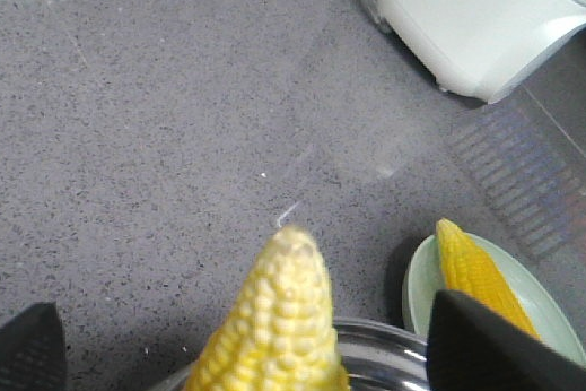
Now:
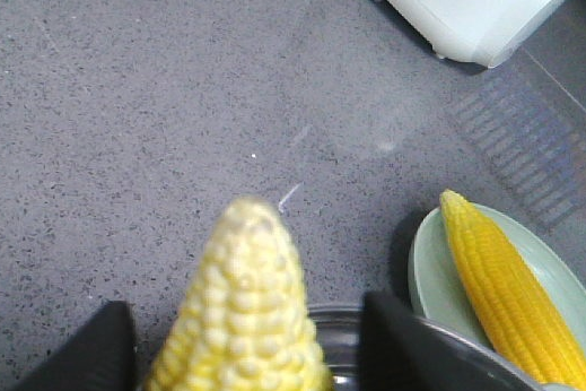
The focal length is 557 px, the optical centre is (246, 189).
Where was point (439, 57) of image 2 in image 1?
[442, 89]
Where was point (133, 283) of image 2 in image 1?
[148, 288]
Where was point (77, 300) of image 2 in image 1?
[96, 300]
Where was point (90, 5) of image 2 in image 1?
[119, 23]
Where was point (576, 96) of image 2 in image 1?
[571, 134]
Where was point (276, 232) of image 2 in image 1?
[314, 255]
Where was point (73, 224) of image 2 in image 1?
[96, 229]
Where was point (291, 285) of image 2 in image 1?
[324, 298]
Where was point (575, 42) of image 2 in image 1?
[573, 81]
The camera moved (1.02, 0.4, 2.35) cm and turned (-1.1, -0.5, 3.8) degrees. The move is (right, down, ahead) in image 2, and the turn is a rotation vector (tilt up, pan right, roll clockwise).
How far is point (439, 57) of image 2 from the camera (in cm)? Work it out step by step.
Same point in image 1: (442, 89)
Lens distortion: small
With the camera's turn undone = (442, 89) rotated by (1.1, 0.5, -3.8) degrees = (441, 65)
Parallax in y = 65 − 57 = 8 px, too small to triangulate
Depth ≈ 64.1 cm
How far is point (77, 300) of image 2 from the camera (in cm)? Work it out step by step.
Same point in image 1: (96, 300)
Lens distortion: small
With the camera's turn undone = (96, 300) rotated by (1.1, 0.5, -3.8) degrees = (109, 298)
Parallax in x = 109 − 77 = 32 px
Pixels from centre = 109 − 246 = -137 px
Depth = (focal length × move right − pixels from centre × move ahead) / parallax = (557 × 1.02 − (-137) × 2.35) / 32 = (568.14 − (-321.95)) / 32 = 890.09 / 32 = 27.8 cm
